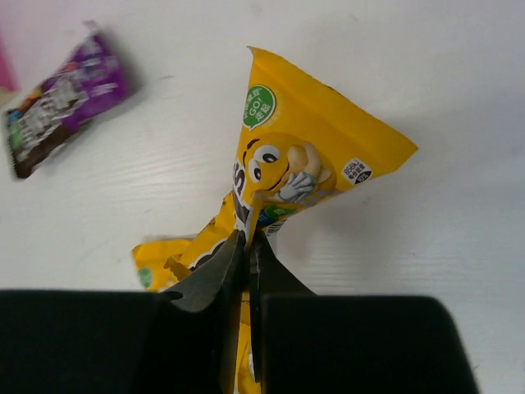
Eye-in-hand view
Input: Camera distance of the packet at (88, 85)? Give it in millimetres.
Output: 220 mm
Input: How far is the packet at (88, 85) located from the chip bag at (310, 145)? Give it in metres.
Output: 0.185 m
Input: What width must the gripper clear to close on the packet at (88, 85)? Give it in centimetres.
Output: 4.6 cm
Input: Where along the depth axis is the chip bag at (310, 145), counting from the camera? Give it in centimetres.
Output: 11.1 cm
